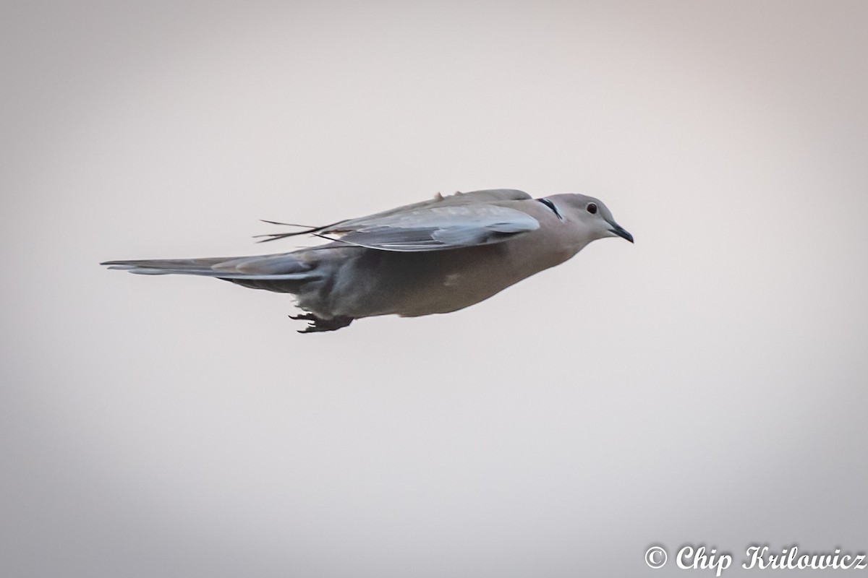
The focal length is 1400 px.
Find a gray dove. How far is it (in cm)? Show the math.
Location: (413, 254)
Endpoints: (109, 267), (621, 228)
Size in the image = sqrt((621 - 109)**2 + (267 - 228)**2) = 513 px
True size ~ 31.0 cm
Distance = focal length * true size / size in the image = 1400 * 31.0 / 513 = 84.6 cm
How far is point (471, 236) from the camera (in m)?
0.801
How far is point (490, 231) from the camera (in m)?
0.807
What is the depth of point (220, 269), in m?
0.816
